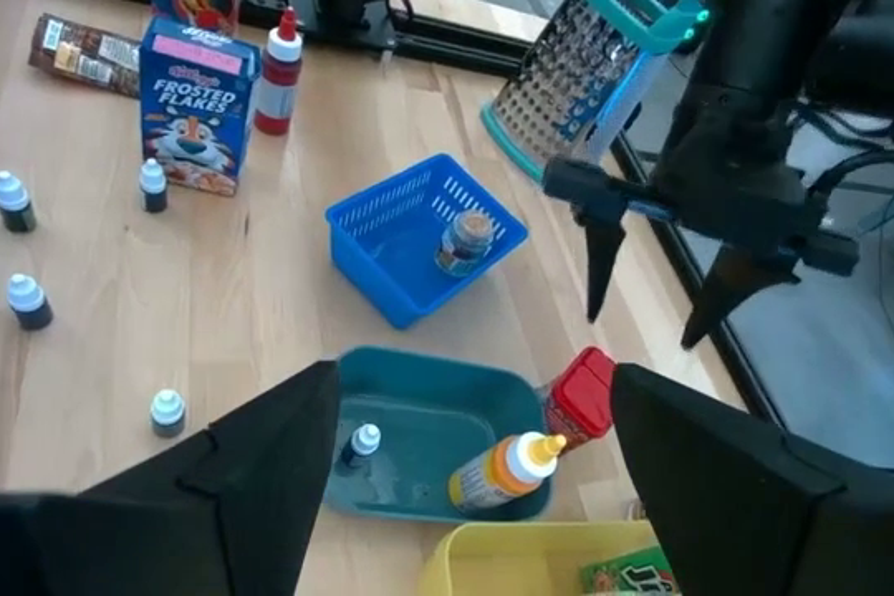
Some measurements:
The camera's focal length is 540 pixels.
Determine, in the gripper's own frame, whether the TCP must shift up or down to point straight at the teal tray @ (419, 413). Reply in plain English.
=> Move down.
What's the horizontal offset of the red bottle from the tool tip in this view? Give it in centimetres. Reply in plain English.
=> Probably 13.5 cm left.
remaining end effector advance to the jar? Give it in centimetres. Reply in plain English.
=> Looks like 35.3 cm.
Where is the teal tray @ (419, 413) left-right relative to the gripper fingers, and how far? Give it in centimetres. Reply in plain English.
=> 2.0 cm left, more or less.
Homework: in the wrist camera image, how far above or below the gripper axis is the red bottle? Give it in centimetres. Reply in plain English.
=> 9.2 cm up.
